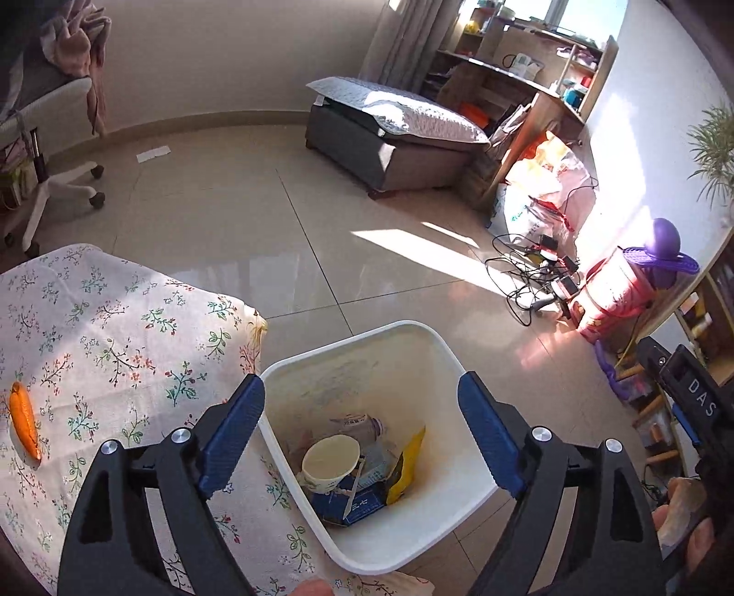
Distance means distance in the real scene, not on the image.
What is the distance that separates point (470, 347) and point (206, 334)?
0.612 meters

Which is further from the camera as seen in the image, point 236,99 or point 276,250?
point 236,99

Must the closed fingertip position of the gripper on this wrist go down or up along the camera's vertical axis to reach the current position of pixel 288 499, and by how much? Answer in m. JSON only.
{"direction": "down", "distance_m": 0.123}

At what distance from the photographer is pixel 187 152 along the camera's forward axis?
0.953m

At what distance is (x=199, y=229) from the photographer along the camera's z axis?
27.11 inches

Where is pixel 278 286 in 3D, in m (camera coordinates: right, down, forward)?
(-0.195, -0.040, 0.639)

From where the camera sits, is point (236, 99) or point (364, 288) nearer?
point (364, 288)

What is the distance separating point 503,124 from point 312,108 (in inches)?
32.63

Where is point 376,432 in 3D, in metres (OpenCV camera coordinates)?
(0.024, 0.207, 0.423)

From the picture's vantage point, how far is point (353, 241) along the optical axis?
809 mm

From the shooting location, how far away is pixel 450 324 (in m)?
0.708

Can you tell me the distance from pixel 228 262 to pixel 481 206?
1.099 metres

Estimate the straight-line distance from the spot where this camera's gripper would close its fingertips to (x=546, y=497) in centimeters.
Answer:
9.7

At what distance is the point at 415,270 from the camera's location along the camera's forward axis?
0.802m

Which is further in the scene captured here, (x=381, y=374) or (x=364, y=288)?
(x=364, y=288)

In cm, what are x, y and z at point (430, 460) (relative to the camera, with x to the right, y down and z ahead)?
(10.0, 22.9, 36.1)

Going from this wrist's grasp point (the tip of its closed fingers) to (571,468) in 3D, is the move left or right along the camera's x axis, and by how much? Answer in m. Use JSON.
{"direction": "right", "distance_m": 0.060}

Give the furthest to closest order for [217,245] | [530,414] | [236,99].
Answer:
[236,99], [217,245], [530,414]

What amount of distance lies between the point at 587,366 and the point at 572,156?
0.823 meters

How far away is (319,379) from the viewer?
12.05 inches

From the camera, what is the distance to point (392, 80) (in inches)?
45.05

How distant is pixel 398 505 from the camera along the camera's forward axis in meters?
0.339

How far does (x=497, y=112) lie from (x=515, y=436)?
5.523ft

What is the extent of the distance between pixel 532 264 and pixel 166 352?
4.111 ft

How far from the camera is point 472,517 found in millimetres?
406

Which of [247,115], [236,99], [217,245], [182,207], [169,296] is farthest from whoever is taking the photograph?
[247,115]

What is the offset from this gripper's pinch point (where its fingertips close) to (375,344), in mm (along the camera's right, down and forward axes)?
(15, 10, 179)
